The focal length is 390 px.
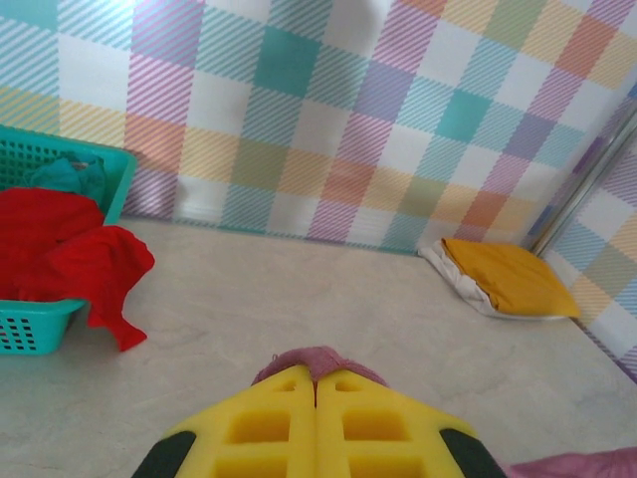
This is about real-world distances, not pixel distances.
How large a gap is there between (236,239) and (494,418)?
1.585 feet

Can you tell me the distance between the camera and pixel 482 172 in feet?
2.674

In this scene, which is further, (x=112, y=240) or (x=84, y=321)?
(x=84, y=321)

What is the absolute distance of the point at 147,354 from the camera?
0.448 meters

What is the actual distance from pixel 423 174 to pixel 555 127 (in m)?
0.296

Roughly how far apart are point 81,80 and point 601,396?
952 mm

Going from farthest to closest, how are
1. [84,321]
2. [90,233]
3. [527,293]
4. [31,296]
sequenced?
[527,293] → [84,321] → [90,233] → [31,296]

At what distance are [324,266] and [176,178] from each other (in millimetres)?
298

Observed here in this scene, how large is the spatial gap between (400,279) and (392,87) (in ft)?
1.147

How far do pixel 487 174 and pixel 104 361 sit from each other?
76.7 cm

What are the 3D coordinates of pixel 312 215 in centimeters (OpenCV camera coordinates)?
(-0.1, -4.9, 77.0)

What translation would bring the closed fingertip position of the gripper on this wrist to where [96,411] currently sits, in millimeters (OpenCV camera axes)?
(-212, 132, 284)

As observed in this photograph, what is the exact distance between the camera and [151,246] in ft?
1.974

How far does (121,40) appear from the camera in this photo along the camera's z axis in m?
0.529

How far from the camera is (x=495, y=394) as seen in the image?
572 millimetres

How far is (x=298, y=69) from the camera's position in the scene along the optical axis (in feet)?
1.992

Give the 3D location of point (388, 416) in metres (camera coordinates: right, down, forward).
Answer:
(0.014, 0.032, 0.070)

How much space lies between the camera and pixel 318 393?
0.076 meters

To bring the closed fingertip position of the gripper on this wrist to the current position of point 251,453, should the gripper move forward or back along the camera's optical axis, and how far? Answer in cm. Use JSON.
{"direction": "back", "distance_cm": 3.5}

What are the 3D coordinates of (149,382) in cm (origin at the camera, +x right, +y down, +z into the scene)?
(-17.6, 15.4, 41.9)

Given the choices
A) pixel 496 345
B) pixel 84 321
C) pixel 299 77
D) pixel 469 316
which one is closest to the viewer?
pixel 84 321

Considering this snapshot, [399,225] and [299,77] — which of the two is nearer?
[299,77]

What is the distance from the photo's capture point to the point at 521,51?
2.226ft

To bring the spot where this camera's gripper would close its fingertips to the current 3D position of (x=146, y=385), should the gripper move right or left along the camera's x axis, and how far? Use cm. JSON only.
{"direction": "left", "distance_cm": 17.8}

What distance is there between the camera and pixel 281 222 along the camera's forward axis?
0.762 meters

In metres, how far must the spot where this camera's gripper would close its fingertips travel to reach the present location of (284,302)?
0.508

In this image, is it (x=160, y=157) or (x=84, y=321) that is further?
(x=160, y=157)
